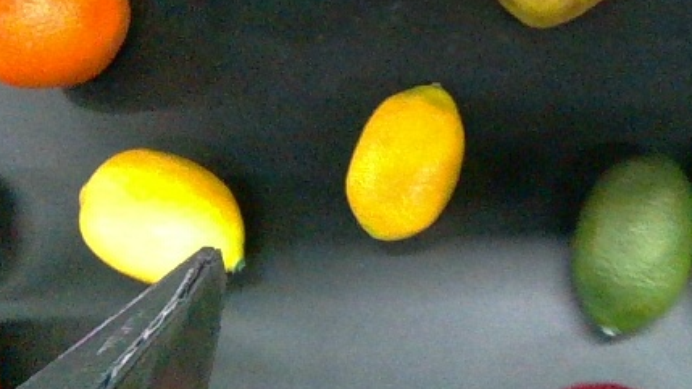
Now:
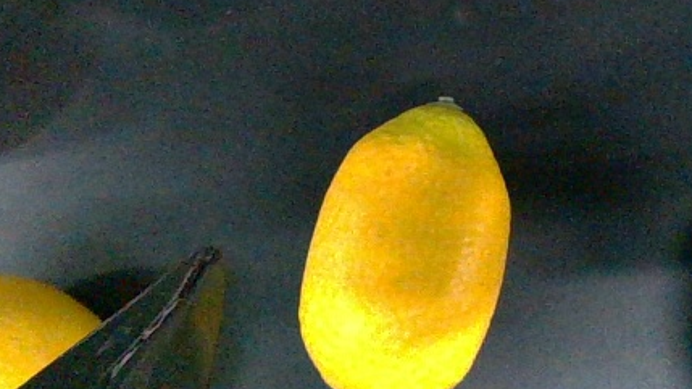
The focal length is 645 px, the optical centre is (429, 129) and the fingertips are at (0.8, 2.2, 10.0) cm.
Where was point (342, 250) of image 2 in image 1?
[371, 150]
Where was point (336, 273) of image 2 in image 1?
[366, 160]
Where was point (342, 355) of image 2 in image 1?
[365, 202]
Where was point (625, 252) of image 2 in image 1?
[525, 186]
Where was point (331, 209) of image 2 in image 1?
[367, 132]
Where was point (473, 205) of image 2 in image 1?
[444, 135]
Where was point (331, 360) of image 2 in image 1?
[359, 206]
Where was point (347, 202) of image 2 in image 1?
[376, 127]
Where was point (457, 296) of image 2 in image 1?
[430, 179]
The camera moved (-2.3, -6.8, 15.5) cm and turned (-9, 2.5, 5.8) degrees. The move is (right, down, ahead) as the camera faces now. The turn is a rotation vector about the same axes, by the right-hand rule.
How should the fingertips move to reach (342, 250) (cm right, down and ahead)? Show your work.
In image 1: (371, 150)
Lens distortion: small
Corrected for the turn = (371, 150) rotated by (9, -2.5, -5.8) degrees = (339, 56)
Disparity in y = 56 - 250 = -194 px
Pixels from centre = 56 - 129 = -73 px
Depth = (focal length · move down - pixels from centre · move ahead) / disparity = (645 · (-6.8) - (-73) · 15.5) / (-194) = (-4386 - (-1131.5)) / (-194) = -3254.5 / (-194) = 16.8 cm
Right of the camera = (x - centre x) · depth / focal length = (342 - 429) · 16.8 / 645 = -2.3 cm
Down from the camera = (y - centre y) · depth / focal length = (250 - 129) · 16.8 / 645 = 3.2 cm
Offset = (right, down, depth) - fingertips = (-2.3, 3.2, 16.8) - (0.8, 2.2, 10.0) = (-3.1, 1.0, 6.8) cm
Would closing now pinch that exact spot? no
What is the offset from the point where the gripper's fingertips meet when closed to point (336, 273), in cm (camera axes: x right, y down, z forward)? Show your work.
In image 1: (366, 160)
Lens distortion: small
Corrected for the turn = (366, 160) rotated by (9, -2.5, -5.8) degrees = (335, 66)
Disparity in y = 66 - 273 = -207 px
Pixels from centre = 66 - 129 = -63 px
Depth = (focal length · move down - pixels from centre · move ahead) / disparity = (645 · (-6.8) - (-63) · 15.5) / (-207) = (-4386 - (-976.5)) / (-207) = -3409.5 / (-207) = 16.5 cm
Right of the camera = (x - centre x) · depth / focal length = (336 - 429) · 16.5 / 645 = -2.4 cm
Down from the camera = (y - centre y) · depth / focal length = (273 - 129) · 16.5 / 645 = 3.7 cm
Offset = (right, down, depth) - fingertips = (-2.4, 3.7, 16.5) - (0.8, 2.2, 10.0) = (-3.2, 1.5, 6.5) cm
Would closing now pinch that exact spot? no
